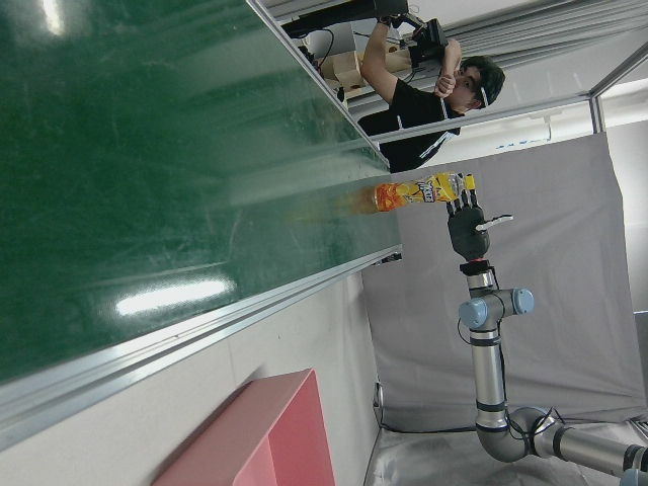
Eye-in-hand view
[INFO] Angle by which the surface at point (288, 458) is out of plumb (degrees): 3°
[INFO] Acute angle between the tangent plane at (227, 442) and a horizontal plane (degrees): 85°
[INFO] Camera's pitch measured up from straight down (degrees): 76°
